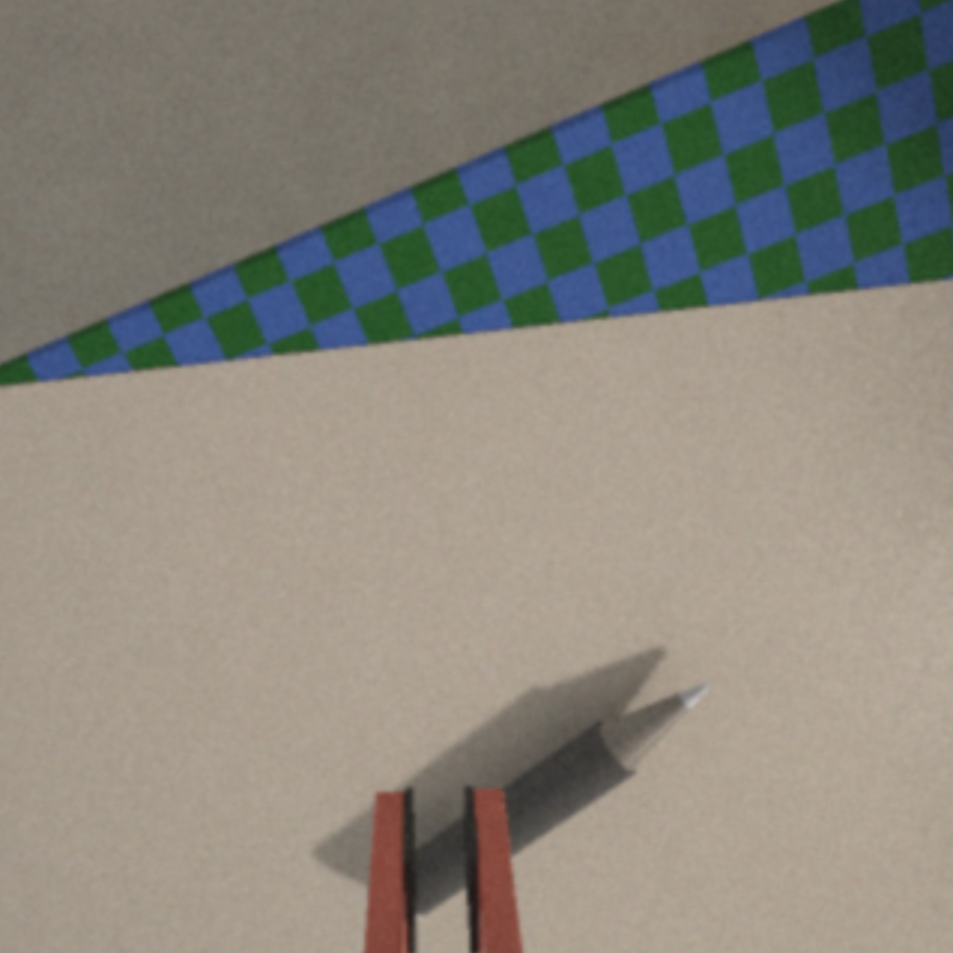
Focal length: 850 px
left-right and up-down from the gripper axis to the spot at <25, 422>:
10.5 cm left and 3.2 cm up
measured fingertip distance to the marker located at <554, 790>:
12.4 cm
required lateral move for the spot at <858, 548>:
Right
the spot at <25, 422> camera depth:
22.0 cm
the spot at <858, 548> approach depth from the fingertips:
11.1 cm
